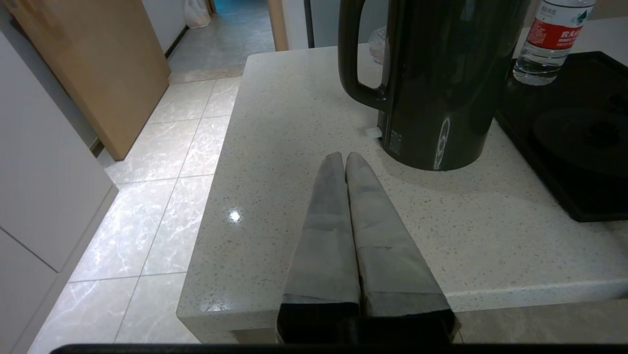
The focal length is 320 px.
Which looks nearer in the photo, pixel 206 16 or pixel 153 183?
pixel 153 183

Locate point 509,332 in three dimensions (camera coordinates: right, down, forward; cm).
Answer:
(64.3, 49.1, 105.9)

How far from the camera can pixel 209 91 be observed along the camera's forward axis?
2546 mm

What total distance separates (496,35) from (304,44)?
1761 mm

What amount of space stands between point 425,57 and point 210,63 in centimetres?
310.6

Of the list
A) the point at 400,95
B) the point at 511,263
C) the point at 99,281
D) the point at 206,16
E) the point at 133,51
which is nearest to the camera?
the point at 511,263

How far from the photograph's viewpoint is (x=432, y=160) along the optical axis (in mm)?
392

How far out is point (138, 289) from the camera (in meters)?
1.268

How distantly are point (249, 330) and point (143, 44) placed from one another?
2.648 metres

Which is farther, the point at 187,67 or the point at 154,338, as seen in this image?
the point at 187,67

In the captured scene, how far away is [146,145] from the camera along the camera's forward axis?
201.8 centimetres

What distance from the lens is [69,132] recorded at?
1.402 meters

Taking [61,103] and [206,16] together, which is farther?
[206,16]

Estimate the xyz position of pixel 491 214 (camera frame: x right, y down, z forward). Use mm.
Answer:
(190, 34, 346)

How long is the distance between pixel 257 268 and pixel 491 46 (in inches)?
12.10

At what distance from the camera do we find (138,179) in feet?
5.766

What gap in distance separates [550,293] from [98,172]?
5.872ft

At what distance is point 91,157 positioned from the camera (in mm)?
1514

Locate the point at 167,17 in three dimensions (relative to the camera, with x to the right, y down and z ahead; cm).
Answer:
(-147.4, -165.3, 321.0)

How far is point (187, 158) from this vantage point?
1.889 m

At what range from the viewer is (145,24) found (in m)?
2.429

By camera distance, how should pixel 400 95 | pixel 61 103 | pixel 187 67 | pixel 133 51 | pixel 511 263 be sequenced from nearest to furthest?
pixel 511 263 → pixel 400 95 → pixel 61 103 → pixel 133 51 → pixel 187 67

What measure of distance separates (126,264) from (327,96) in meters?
1.240
